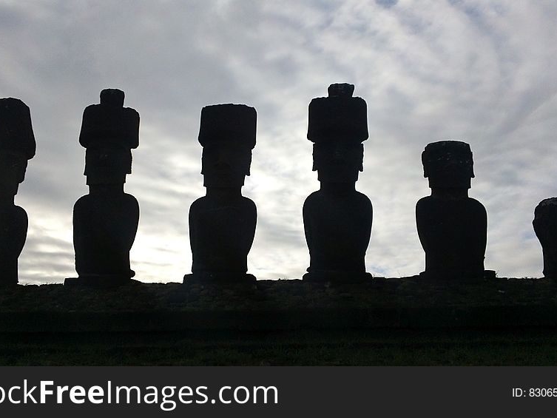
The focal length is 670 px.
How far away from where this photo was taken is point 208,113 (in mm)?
11042

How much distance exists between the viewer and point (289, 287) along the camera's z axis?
33.6ft

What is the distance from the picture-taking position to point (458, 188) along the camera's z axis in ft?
35.7

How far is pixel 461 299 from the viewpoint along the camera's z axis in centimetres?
990

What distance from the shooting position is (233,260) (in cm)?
1059

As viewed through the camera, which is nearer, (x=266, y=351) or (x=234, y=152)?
(x=266, y=351)

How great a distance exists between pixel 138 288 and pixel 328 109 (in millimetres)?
4147

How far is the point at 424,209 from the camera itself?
35.4 ft

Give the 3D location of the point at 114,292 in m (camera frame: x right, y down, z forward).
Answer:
(-2.54, 1.29, 10.42)

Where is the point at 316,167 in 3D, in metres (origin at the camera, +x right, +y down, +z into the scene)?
(0.62, -0.67, 10.92)

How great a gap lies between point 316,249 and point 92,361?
3.88 metres

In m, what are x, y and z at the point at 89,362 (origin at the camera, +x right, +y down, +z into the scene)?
(-2.36, 1.92, 8.42)

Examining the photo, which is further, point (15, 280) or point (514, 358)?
point (15, 280)

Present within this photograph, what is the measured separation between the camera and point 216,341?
934 centimetres

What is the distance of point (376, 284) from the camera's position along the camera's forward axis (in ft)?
34.2

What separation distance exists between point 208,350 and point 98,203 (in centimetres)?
346

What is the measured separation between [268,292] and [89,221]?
319 centimetres

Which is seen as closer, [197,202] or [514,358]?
[514,358]

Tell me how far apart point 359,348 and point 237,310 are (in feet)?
5.96

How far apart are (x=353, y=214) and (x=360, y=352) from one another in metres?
2.58

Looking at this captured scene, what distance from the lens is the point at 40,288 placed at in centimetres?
1086
